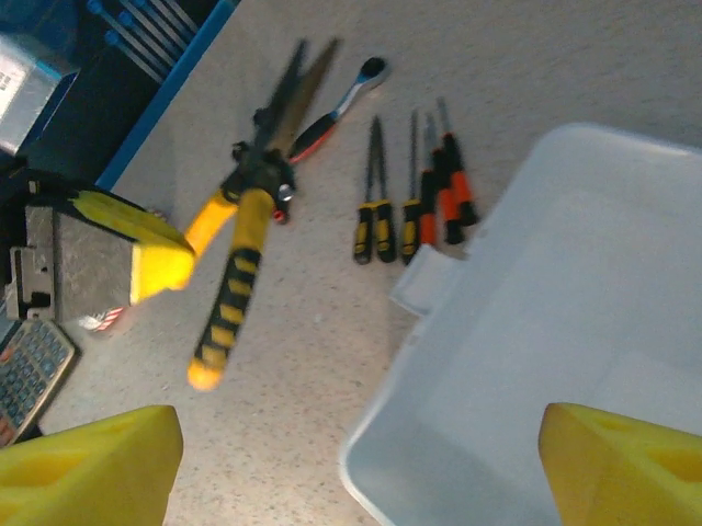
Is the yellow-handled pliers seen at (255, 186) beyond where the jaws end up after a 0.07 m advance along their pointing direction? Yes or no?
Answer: yes
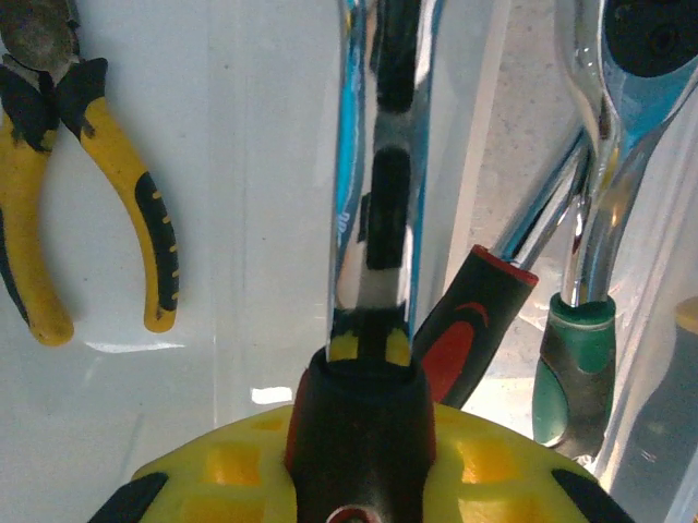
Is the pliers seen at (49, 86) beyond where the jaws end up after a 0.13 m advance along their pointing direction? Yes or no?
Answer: no
